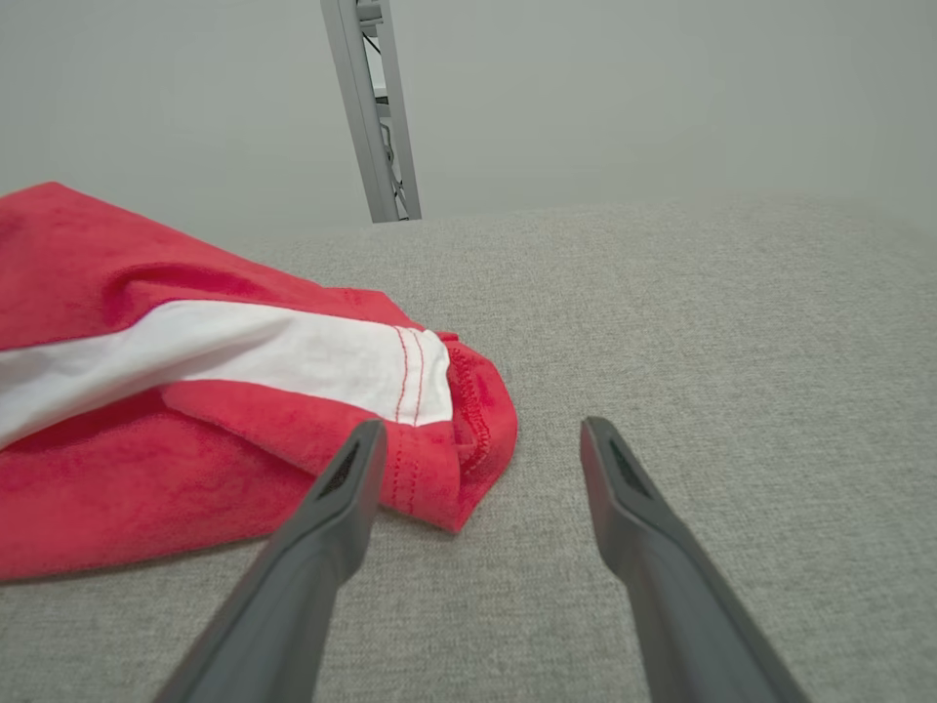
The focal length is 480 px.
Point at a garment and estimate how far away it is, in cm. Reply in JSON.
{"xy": [118, 384], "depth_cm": 13.7}
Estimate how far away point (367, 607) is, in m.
0.128
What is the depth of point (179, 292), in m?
0.144
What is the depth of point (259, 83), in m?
0.517
